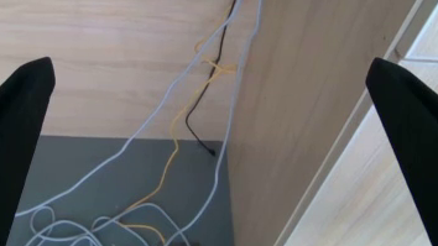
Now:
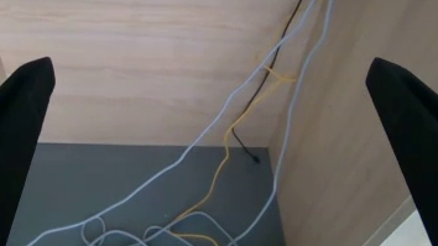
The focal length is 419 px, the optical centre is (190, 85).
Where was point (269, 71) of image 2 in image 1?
[210, 62]
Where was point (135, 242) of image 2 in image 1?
[82, 232]
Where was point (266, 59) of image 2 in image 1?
[208, 51]
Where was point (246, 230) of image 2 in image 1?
[192, 221]
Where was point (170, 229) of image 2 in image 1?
[118, 219]
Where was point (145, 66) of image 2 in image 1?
[93, 57]
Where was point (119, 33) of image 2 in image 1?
[63, 24]
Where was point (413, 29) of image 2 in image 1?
[316, 16]
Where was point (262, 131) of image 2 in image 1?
[217, 124]
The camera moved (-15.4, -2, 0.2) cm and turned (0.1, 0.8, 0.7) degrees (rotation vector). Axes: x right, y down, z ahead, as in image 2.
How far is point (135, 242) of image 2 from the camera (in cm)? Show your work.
In image 1: (82, 232)
Lens distortion: small
Without the rotation = (82, 232) rotated by (-0.1, -0.8, -0.7) degrees = (77, 235)
Disparity in x = 77 − 135 = -58 px
Pixels from centre = 77 − 190 = -113 px
Depth = (focal length × move right − pixels from centre × move ahead) ÷ disparity = (419 × (-15.4) − (-113) × 0.2) ÷ (-58) = (-6452.6 − (-22.6)) ÷ (-58) = -6430 ÷ (-58) = 110.9 cm
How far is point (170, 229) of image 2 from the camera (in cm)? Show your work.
In image 1: (118, 219)
Lens distortion: small
Without the rotation = (118, 219) rotated by (-0.1, -0.8, -0.7) degrees = (114, 221)
Disparity in x = 114 − 170 = -56 px
Pixels from centre = 114 − 190 = -76 px
Depth = (focal length × move right − pixels from centre × move ahead) ÷ disparity = (419 × (-15.4) − (-76) × 0.2) ÷ (-56) = (-6452.6 − (-15.2)) ÷ (-56) = -6437.4 ÷ (-56) = 115.0 cm
